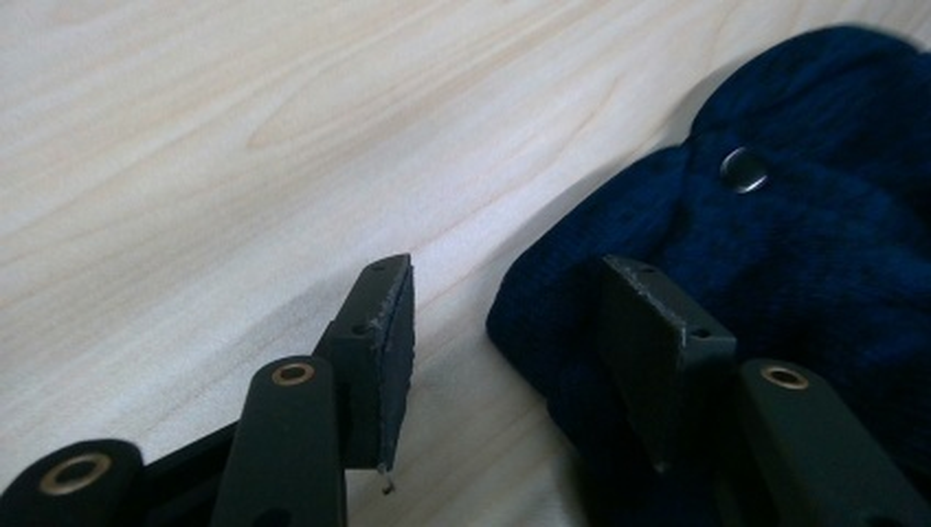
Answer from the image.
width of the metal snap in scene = 0.012 metres.
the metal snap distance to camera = 0.115 metres.
